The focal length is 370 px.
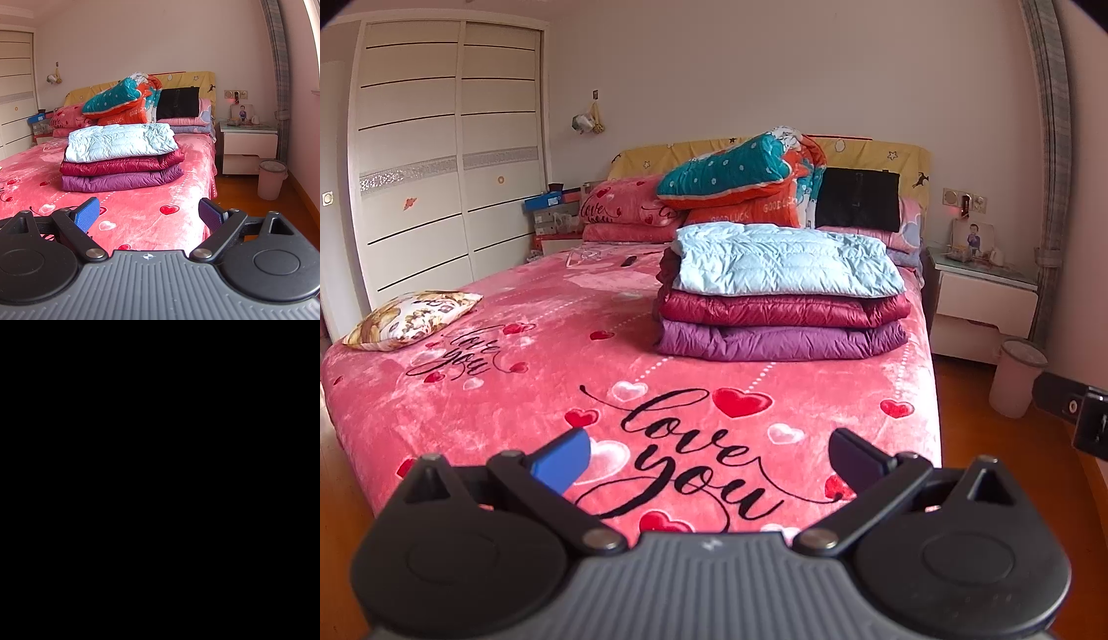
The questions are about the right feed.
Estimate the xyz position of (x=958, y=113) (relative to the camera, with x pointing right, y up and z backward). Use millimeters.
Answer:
(1228, 1161, -1239)

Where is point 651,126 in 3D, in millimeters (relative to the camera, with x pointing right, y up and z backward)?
(-381, 1404, -2022)

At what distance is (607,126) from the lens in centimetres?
214.5

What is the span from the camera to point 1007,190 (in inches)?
49.91

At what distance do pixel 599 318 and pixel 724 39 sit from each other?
1.90m

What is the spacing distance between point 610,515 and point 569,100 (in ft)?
9.50

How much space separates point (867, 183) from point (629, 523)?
156.3 centimetres

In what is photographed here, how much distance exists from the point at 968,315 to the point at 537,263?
193.5cm

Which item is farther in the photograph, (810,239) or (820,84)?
(820,84)

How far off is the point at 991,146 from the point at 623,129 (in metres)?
2.22

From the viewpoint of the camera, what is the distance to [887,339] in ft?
2.14

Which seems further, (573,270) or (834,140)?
(834,140)

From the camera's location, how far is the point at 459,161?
1.81 metres

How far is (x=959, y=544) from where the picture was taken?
5.1 cm

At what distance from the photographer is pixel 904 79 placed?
51.01 inches

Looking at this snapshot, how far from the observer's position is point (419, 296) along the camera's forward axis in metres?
0.81

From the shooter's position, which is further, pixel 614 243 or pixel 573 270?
pixel 614 243

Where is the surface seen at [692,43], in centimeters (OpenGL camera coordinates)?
(-11.8, 184.2, -166.5)

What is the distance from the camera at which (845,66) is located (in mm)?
1404

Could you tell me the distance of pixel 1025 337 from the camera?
117.9cm

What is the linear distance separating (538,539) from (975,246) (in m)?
2.01

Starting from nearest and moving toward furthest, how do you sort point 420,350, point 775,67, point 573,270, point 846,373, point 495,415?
point 495,415, point 846,373, point 420,350, point 573,270, point 775,67

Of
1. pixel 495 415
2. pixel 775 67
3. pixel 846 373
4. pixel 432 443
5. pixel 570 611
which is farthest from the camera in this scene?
pixel 775 67
